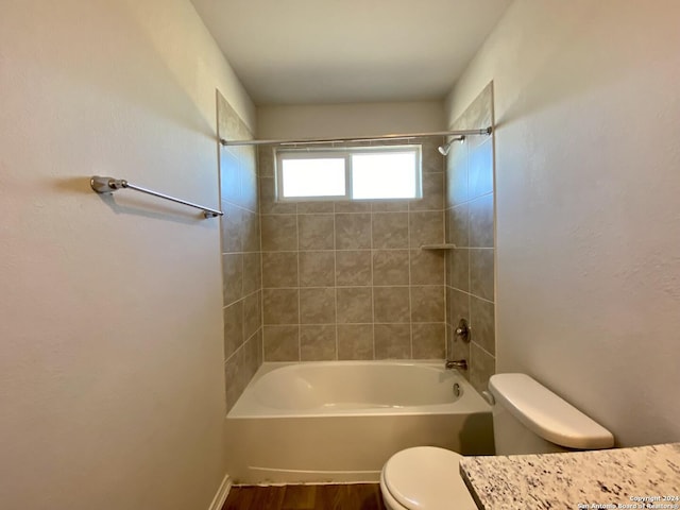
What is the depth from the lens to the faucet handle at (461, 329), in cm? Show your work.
Opposite edges: (463, 318), (463, 342)
True size parallel to the image plane ≈ 15.7 cm
Size in pixels = 342 − 318 = 24 px
Focal length ≈ 330 px
Depth = focal length × true size ÷ size in pixels = 330 × 15.7 ÷ 24 = 215.9 cm
